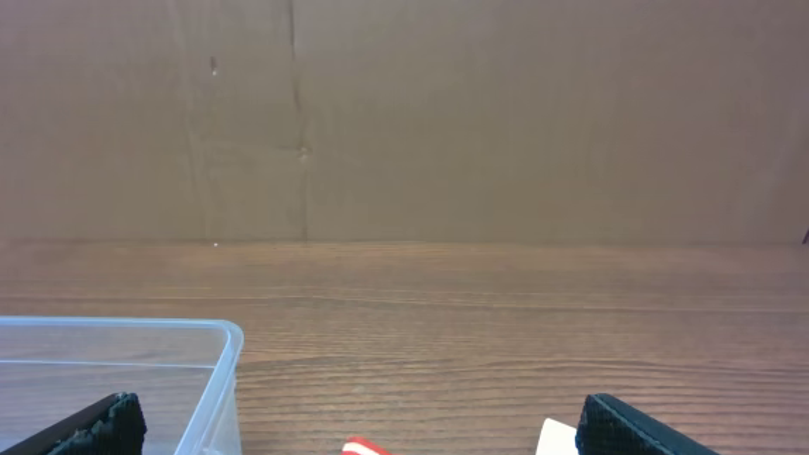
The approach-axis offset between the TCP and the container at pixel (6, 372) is 0.176 meters.
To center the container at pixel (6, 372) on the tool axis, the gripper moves 0.241 meters to the left and 0.135 meters down.
